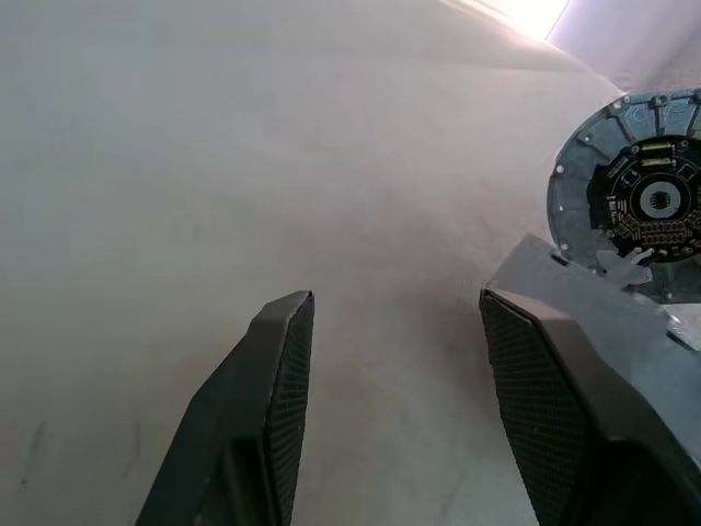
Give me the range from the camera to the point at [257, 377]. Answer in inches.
It's about 2.7 inches away.
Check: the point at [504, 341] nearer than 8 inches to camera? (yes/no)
yes
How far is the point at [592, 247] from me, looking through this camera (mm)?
It's about 144 millimetres away.
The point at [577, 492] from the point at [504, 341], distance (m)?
I get 0.032 metres.
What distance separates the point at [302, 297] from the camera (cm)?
Depth: 9.4 centimetres.
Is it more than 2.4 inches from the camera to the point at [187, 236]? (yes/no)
yes
